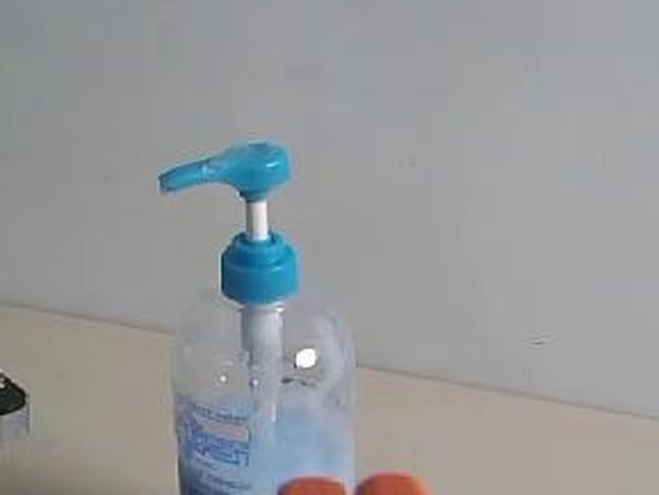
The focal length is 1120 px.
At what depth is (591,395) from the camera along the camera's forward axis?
77.4 cm

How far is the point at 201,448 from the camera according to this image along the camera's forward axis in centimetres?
52.0

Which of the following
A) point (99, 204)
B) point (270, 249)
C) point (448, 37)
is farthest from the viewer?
point (99, 204)

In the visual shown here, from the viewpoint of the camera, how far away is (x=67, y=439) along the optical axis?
29.65 inches

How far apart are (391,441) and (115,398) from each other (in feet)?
0.661

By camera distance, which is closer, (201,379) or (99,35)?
(201,379)

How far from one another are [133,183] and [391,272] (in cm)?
20.4

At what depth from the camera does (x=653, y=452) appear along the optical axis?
72.8cm

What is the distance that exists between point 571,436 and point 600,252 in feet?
0.412

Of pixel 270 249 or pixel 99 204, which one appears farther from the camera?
pixel 99 204

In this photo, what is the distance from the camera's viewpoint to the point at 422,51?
0.707 meters

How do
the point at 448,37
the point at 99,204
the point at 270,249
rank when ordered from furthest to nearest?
the point at 99,204 > the point at 448,37 > the point at 270,249

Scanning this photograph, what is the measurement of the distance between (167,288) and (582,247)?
32.1 cm

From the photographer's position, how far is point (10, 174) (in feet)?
2.857

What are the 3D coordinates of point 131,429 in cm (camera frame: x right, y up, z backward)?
(-13.5, -12.4, -76.3)

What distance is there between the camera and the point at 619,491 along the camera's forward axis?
2.271 ft

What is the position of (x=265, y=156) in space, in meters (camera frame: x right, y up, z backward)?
(-0.028, 0.040, -0.490)

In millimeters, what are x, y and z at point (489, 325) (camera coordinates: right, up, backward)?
(111, -54, -778)

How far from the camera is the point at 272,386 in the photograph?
0.508 metres

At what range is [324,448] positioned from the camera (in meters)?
0.528

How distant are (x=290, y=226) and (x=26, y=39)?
233 mm

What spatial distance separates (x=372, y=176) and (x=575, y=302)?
6.27 inches

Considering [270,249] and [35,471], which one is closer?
[270,249]
